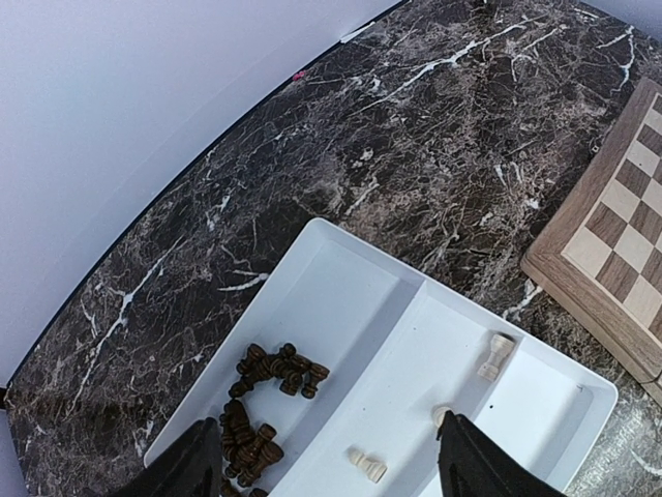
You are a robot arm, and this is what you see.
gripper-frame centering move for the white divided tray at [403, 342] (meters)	0.058 right and 0.080 down
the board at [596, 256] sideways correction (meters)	0.200 right
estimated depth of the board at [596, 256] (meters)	0.210
